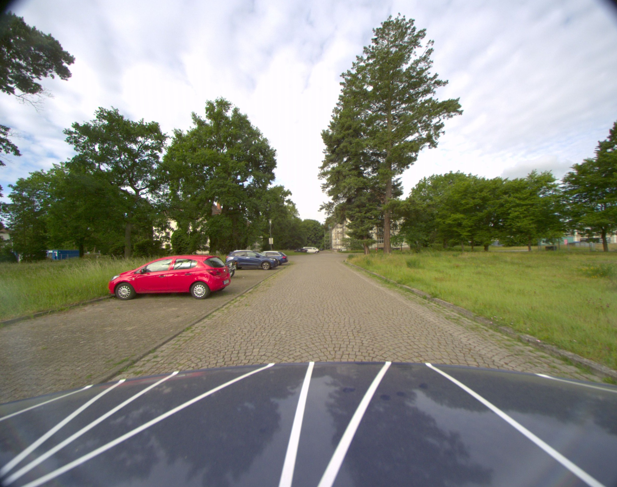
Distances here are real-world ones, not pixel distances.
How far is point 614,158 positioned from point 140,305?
31651 mm

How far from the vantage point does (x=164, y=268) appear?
29.5ft

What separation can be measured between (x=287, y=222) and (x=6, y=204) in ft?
177

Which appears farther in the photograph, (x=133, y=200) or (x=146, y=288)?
(x=133, y=200)

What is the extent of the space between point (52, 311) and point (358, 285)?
33.0ft

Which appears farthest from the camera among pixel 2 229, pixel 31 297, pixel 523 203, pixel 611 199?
pixel 2 229

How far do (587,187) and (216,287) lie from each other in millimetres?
32265

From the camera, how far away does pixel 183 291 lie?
7.50 m

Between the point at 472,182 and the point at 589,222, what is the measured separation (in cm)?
1700

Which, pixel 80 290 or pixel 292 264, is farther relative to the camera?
pixel 292 264

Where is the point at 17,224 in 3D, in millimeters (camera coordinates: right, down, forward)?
(-43028, -2811, 34375)

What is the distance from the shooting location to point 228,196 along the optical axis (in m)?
33.8

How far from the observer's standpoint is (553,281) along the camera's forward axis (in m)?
8.68

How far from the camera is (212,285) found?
24.8ft

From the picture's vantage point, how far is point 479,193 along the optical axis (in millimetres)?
29807

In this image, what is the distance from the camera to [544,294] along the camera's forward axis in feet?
21.6

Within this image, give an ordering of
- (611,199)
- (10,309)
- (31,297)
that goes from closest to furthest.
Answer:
1. (10,309)
2. (31,297)
3. (611,199)

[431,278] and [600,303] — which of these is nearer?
[600,303]

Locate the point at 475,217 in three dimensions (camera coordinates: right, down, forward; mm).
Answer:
(23786, -3762, 32006)

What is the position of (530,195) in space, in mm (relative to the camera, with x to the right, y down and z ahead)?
(27532, -5973, 27745)

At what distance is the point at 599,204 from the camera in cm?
1852

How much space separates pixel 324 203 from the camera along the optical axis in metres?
34.6

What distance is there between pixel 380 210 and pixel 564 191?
17905 millimetres
